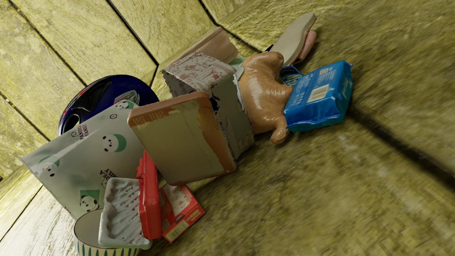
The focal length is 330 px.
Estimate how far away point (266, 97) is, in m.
0.593
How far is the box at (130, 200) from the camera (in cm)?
55.9
